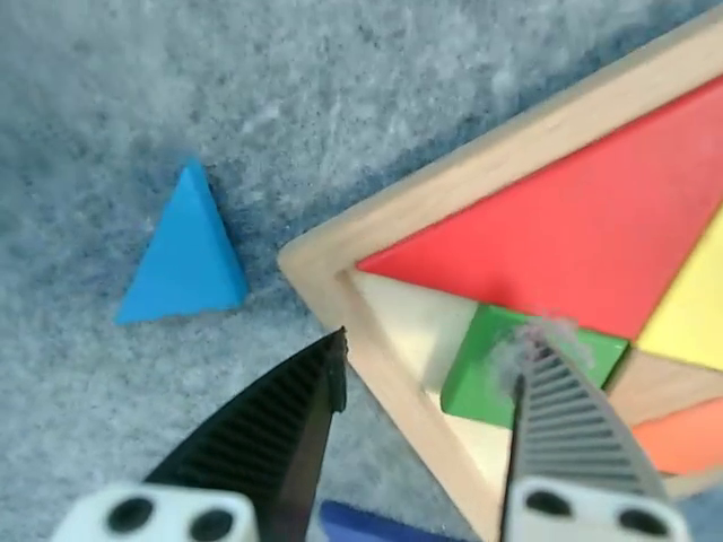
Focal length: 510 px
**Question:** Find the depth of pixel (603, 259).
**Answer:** 11.2 cm

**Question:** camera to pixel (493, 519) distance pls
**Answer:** 15.7 cm

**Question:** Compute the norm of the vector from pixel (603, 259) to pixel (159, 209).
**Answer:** 10.2 cm

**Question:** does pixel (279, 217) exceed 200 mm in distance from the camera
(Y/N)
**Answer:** N

